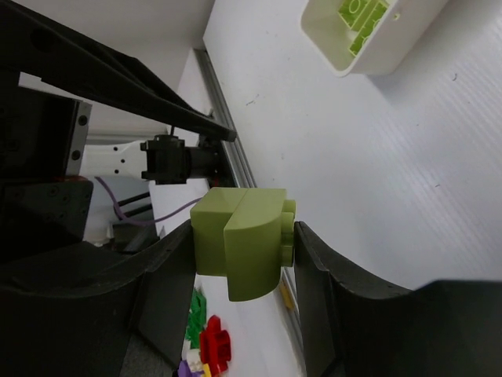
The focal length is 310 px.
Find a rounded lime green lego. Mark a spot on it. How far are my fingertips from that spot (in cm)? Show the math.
Where the fingertips would meet: pixel (245, 226), depth ≈ 14.9 cm
Rounded lime green lego: pixel (243, 225), depth ≈ 11.6 cm
Ahead = object depth − fingertip depth = 11.6 − 14.9 = -3.3 cm
Right of the fingertips ≈ 0.0 cm
Down from the fingertips ≈ -0.4 cm
Total distance = √(ahead² + right² + down²) = √((-3.3)² + 0.0² + (-0.4)²) = 3.3 cm
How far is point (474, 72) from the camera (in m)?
0.228
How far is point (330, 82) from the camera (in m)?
0.353
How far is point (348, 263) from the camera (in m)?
0.092
